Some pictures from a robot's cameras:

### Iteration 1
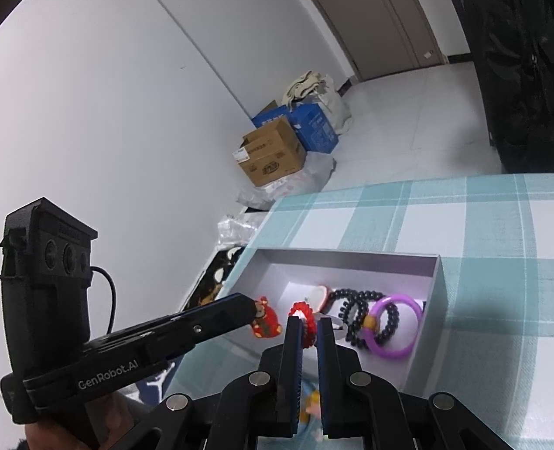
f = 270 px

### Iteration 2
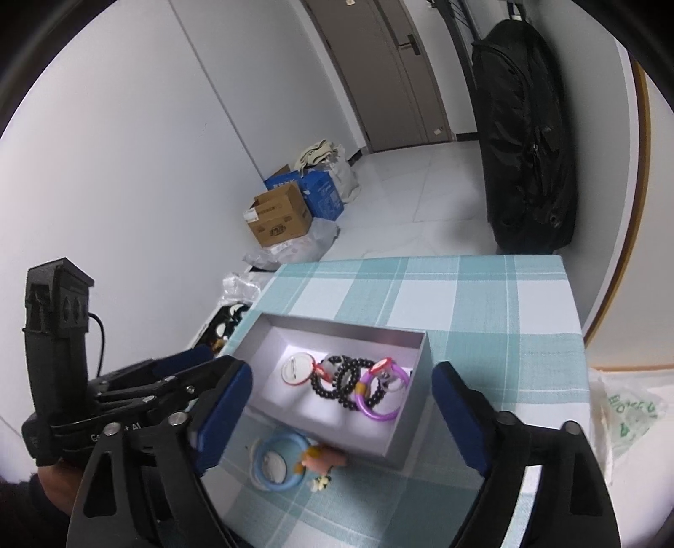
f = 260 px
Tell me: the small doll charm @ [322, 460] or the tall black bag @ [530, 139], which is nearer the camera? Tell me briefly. The small doll charm, I think.
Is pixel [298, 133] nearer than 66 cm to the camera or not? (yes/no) No.
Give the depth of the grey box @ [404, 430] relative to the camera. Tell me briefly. It's 15.5 cm away.
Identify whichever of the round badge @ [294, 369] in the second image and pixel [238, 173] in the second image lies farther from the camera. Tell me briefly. Pixel [238, 173] in the second image.
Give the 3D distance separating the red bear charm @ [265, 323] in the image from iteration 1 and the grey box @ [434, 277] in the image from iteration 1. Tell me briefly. I get 11.0 cm.
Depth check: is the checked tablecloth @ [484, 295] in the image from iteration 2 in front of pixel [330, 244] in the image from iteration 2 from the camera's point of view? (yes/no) Yes.
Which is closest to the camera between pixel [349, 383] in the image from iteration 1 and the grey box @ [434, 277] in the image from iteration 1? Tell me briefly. Looks like pixel [349, 383] in the image from iteration 1.
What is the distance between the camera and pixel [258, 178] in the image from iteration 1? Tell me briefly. Around 126.6 cm.
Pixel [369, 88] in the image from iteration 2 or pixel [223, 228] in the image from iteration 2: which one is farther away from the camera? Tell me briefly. Pixel [369, 88] in the image from iteration 2 sits farther back.
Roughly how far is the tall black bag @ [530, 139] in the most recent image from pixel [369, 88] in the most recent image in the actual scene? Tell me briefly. The distance is about 227.3 cm.
